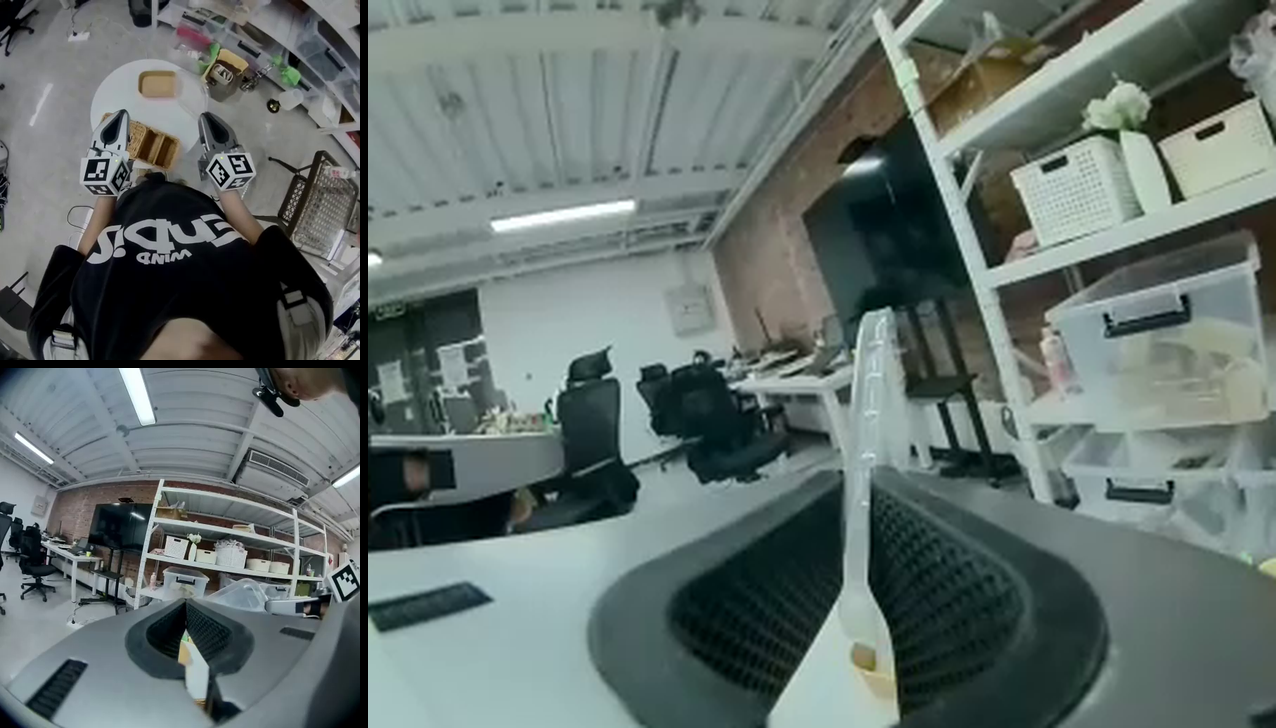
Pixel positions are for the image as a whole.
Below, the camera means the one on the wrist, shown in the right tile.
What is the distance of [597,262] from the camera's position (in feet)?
15.251

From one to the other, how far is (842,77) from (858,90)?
16.1 centimetres

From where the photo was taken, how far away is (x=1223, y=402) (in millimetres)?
578

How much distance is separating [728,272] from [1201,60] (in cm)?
475.5

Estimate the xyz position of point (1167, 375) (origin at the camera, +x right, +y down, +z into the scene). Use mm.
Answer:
(683, 54, 667)

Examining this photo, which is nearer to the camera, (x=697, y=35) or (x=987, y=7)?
(x=987, y=7)

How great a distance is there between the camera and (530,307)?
4.339 metres

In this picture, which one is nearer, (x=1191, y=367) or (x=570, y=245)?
(x=1191, y=367)

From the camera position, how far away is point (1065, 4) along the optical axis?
95.1cm

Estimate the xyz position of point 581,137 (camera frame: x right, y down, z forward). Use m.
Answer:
(-1.858, -1.596, 2.536)

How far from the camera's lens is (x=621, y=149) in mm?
2882

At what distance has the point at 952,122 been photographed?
3.356ft

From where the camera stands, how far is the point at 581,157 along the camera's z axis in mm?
2791

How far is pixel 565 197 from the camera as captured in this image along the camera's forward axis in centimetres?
311.0

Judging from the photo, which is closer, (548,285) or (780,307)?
(780,307)

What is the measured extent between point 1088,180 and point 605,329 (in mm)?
5086

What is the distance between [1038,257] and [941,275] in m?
0.624
